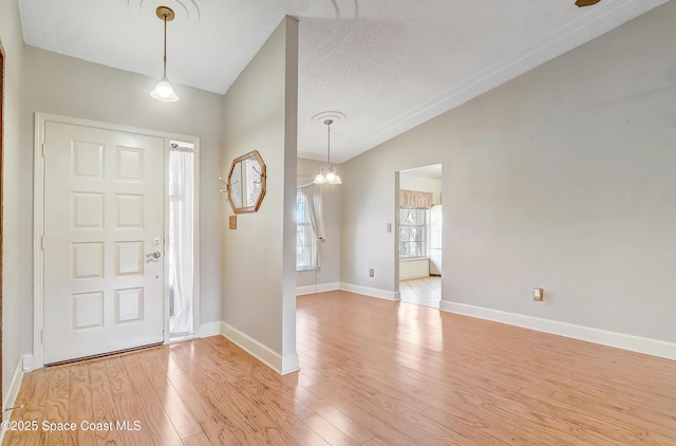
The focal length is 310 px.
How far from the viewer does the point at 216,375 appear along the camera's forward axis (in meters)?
2.59

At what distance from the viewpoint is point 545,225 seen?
375 centimetres

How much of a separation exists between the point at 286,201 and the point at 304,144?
3.05 meters

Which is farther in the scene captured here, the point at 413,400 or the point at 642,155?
the point at 642,155

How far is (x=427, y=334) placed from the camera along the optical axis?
3656mm

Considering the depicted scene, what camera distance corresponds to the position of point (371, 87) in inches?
153

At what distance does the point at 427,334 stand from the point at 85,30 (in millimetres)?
4438

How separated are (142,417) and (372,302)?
3.78 metres

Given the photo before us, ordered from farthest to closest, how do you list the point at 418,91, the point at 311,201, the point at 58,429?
the point at 311,201 → the point at 418,91 → the point at 58,429

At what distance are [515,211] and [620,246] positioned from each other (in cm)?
108

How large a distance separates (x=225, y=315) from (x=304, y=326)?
989 millimetres

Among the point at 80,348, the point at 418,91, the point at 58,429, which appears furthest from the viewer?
the point at 418,91

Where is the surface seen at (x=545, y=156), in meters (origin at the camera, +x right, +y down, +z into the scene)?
(2.50, -0.80, 3.75)

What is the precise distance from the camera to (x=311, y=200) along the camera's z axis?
236 inches

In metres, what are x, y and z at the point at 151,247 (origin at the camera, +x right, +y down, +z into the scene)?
(-1.94, 0.26, 3.24)

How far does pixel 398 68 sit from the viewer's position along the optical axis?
3.55 metres

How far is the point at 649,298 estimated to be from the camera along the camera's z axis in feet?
10.1

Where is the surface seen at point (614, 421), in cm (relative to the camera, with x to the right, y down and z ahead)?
(176, 126, 198)

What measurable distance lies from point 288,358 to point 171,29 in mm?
2980

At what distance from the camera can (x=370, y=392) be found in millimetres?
2318

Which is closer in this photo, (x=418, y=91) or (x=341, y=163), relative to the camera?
(x=418, y=91)

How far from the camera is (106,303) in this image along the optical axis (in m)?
2.99
